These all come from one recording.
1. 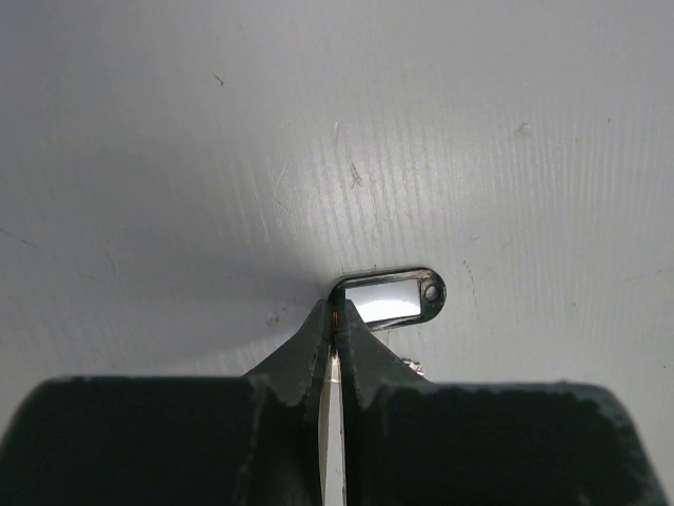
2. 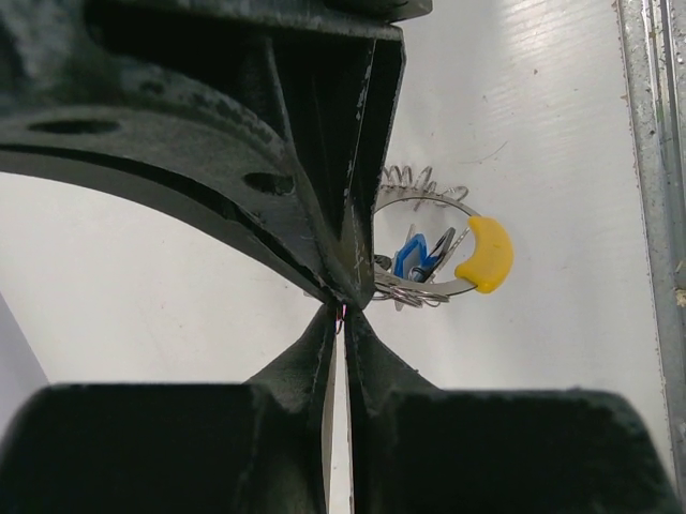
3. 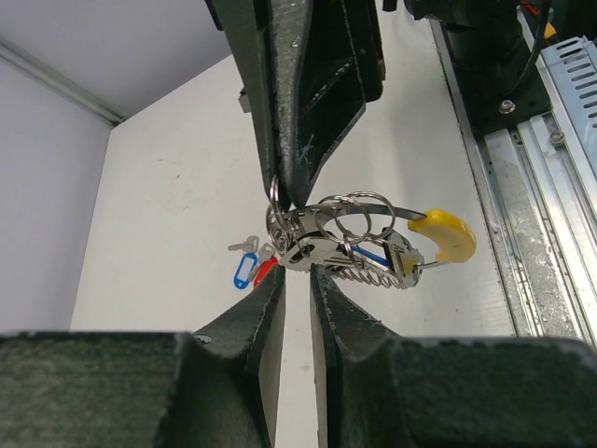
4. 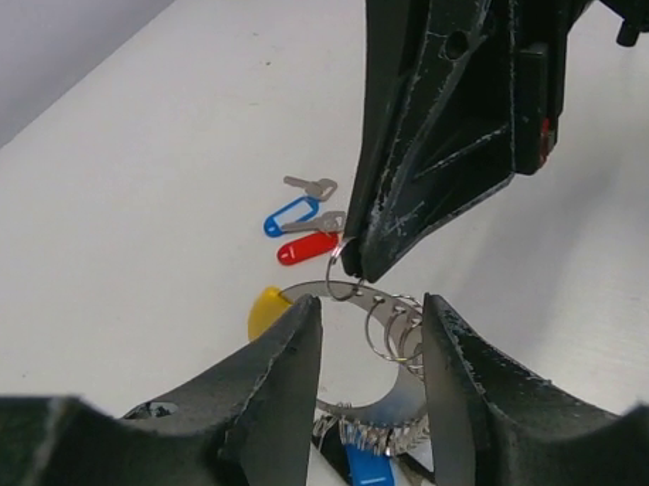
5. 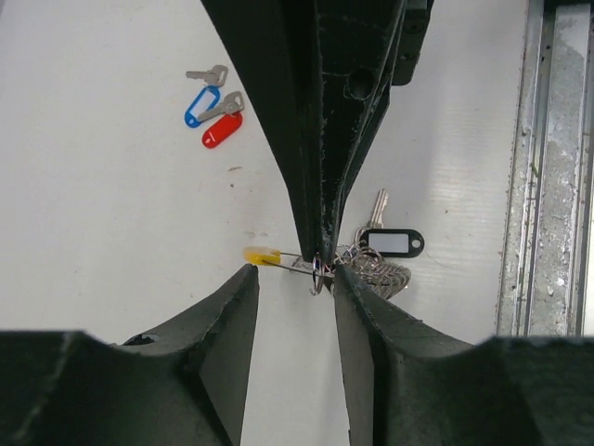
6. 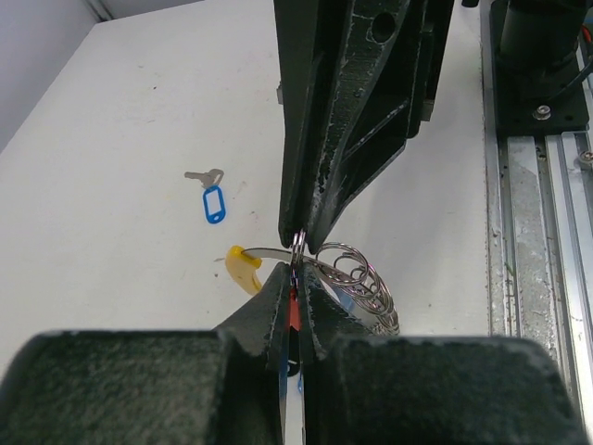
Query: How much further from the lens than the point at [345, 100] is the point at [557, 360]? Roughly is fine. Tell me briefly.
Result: Depth difference is 12 cm.
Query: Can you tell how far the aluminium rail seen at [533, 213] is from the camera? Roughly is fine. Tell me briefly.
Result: Depth: 29 cm.
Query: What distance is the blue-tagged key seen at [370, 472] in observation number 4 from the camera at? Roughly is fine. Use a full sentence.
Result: The blue-tagged key seen at [370, 472] in observation number 4 sits about 29 cm away.
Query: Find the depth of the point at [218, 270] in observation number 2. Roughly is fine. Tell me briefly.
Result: It's about 38 cm away.
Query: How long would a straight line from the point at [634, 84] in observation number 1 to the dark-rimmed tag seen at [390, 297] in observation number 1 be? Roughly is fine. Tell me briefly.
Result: Roughly 13 cm.
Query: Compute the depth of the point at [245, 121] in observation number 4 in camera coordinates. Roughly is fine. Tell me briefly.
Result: Around 57 cm.
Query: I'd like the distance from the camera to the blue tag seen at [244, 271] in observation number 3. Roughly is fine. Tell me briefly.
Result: Its depth is about 47 cm.
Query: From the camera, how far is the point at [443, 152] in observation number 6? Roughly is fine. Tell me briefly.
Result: That's 34 cm.
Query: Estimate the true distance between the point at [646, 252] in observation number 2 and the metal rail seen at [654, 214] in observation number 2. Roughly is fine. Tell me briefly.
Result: Roughly 2 cm.
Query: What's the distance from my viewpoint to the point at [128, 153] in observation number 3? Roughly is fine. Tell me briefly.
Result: That's 76 cm.
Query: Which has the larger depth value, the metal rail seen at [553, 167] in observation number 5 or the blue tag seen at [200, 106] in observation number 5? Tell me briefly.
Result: Probably the blue tag.
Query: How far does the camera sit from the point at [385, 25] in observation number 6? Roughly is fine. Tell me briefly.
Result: It's roughly 12 cm from the lens.
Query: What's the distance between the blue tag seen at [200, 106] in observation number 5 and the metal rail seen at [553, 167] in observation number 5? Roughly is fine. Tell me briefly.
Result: Looks like 32 cm.
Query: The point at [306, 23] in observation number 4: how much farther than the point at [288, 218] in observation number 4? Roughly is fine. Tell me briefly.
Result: Depth difference is 22 cm.
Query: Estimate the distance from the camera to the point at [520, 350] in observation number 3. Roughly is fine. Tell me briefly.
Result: Around 3 cm.
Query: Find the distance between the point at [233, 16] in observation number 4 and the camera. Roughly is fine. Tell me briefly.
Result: Estimated at 74 cm.
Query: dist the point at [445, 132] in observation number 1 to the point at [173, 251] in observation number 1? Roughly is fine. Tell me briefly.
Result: Around 10 cm, point to point.
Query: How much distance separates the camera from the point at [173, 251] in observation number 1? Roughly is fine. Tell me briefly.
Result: It's about 13 cm away.
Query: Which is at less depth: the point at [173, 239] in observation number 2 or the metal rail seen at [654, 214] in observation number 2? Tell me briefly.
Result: It's the metal rail seen at [654, 214] in observation number 2.
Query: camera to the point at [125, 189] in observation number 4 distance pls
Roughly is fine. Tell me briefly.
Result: I'd estimate 54 cm.
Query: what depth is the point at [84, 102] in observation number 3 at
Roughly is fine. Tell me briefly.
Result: About 82 cm from the camera.
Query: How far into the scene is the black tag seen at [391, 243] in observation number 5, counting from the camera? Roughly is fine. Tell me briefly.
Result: Close to 28 cm.
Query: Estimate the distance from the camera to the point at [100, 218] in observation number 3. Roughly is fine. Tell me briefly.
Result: It's 73 cm away.
